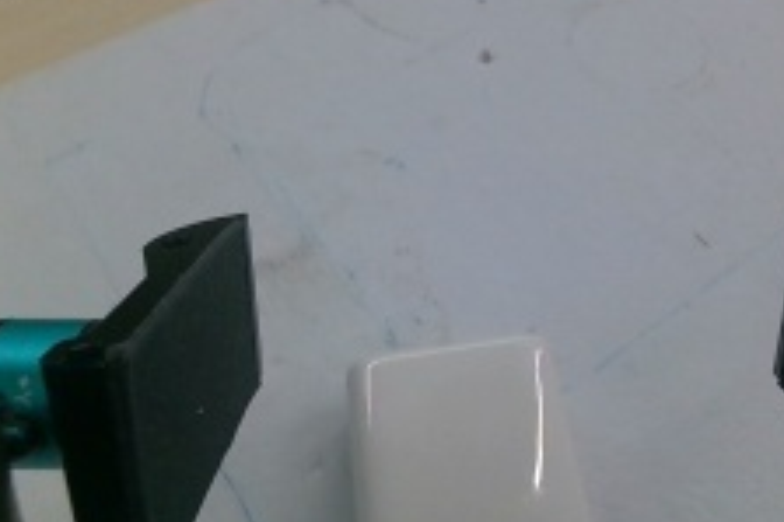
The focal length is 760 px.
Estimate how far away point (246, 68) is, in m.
0.27
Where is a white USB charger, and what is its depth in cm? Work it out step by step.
Location: (467, 464)
Edge pixels: (359, 519), (584, 484)
Span in pixels = √((584 − 359)² + (519 − 484)²) = 228 px
True span ≈ 4.6 cm
Distance from the camera = focal length × true span / span in pixels = 760 × 4.6 / 228 = 15.3 cm
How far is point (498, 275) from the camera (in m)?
0.22
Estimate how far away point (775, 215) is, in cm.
22.7
